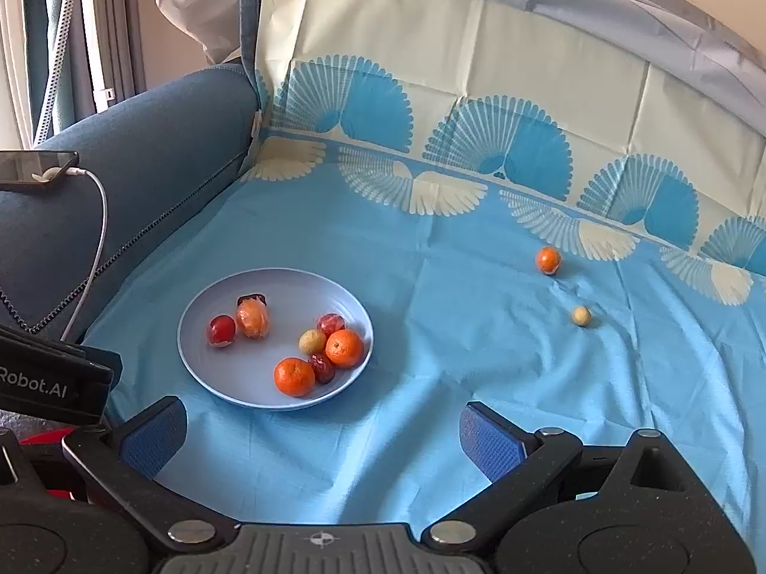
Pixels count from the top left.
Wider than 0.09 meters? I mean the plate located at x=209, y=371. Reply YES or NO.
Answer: YES
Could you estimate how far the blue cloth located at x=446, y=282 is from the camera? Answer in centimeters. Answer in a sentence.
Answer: The distance between the lens and the blue cloth located at x=446, y=282 is 55.8 centimeters.
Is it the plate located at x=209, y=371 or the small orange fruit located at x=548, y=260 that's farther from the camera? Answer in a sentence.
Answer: Comparing how far the plate located at x=209, y=371 and the small orange fruit located at x=548, y=260 are from the camera, the farther is the small orange fruit.
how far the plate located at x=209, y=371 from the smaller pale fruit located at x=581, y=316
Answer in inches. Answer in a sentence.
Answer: Taking depth into account, the plate located at x=209, y=371 and the smaller pale fruit located at x=581, y=316 are 17.5 inches apart.
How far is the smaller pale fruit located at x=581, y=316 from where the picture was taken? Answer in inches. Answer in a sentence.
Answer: Seen from the camera, the smaller pale fruit located at x=581, y=316 lies at a depth of 19.5 inches.
